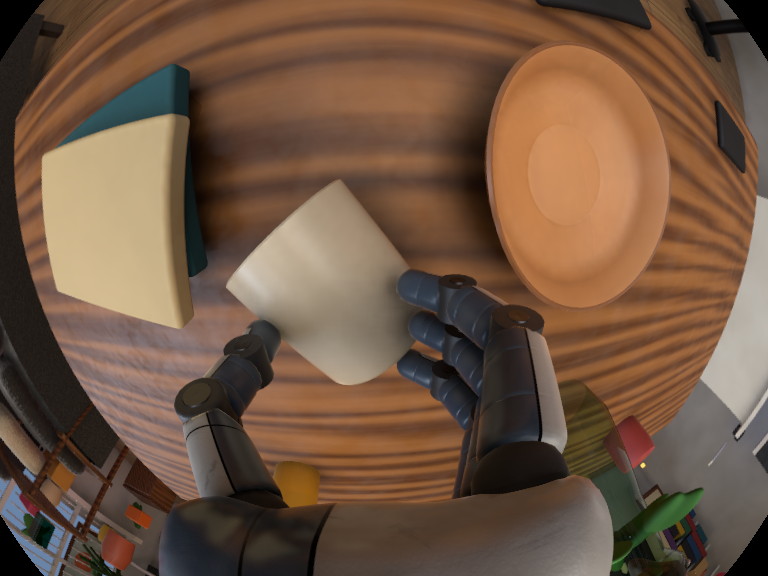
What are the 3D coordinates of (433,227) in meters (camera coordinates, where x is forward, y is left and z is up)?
(0.193, -0.037, 0.045)

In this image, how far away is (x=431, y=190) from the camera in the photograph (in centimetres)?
18.2

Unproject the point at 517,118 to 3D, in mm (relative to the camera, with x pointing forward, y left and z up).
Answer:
(146, -94, 119)

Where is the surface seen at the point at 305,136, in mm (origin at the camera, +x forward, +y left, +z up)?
(161, 55, 106)

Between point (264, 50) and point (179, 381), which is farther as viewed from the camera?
point (179, 381)

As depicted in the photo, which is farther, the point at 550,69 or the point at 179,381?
the point at 179,381

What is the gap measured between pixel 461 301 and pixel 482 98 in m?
0.16

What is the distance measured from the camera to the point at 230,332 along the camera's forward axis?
22.1 centimetres

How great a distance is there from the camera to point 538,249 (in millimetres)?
186

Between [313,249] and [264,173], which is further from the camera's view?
[264,173]

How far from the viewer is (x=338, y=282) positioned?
0.385 feet

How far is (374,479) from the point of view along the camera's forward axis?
1.119ft

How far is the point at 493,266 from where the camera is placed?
0.21 meters

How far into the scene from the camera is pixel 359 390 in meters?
0.26

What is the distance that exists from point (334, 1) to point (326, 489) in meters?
0.60

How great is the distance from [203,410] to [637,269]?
30.2 cm

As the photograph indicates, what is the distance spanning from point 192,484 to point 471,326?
0.71 metres

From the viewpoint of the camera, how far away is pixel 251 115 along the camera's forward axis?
0.493 ft

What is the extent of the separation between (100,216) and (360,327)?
0.20 metres

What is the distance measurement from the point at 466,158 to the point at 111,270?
0.28 metres

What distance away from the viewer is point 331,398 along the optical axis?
259mm
